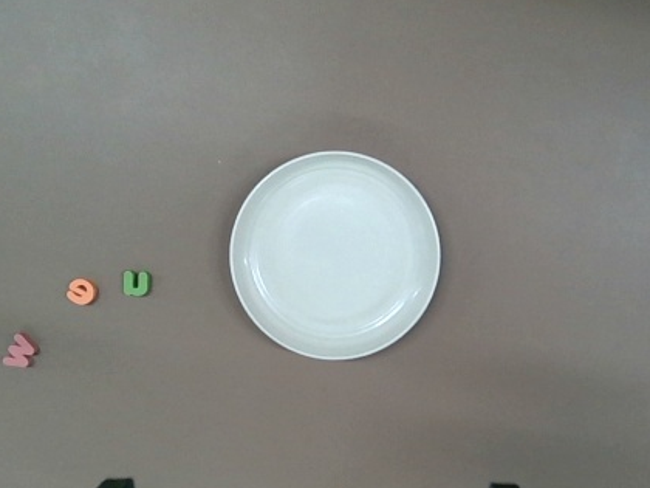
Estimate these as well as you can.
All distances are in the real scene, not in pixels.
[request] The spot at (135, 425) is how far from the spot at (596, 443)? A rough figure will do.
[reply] Approximately 478 millimetres.
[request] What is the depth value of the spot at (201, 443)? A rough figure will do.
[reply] Approximately 613 millimetres.
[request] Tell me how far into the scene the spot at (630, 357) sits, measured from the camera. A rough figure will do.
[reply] Approximately 588 millimetres.
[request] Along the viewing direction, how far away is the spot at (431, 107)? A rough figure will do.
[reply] Approximately 577 millimetres.
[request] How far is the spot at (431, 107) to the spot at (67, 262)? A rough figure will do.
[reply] Approximately 386 millimetres.
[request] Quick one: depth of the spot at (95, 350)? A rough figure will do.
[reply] Approximately 609 millimetres.
